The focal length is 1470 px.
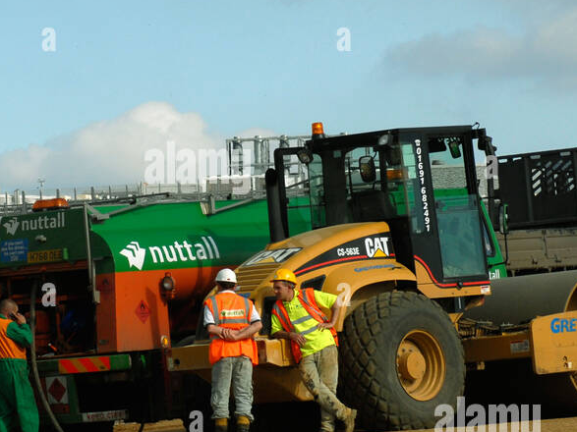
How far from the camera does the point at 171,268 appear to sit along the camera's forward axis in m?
15.4

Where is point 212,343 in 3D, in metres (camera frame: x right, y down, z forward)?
(-0.72, 1.21, 13.99)

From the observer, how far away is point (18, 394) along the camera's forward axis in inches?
576

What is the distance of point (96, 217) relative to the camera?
15.4 metres

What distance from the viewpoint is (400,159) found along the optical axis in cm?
1553

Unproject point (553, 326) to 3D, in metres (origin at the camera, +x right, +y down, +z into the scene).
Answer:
(2.76, 1.15, 15.54)

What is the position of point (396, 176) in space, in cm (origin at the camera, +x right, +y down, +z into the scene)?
(113, -42, 1551)

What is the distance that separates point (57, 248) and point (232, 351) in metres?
2.68

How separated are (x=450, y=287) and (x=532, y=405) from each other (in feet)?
6.21

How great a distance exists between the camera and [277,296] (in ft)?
46.5

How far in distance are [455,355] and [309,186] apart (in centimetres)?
257

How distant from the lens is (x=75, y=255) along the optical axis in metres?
15.4

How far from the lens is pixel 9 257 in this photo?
16.1 m

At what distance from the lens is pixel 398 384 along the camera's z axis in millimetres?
14660

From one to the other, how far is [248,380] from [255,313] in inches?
26.6

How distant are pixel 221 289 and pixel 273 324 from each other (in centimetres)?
62

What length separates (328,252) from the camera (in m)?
14.7

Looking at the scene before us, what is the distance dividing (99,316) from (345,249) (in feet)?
8.63
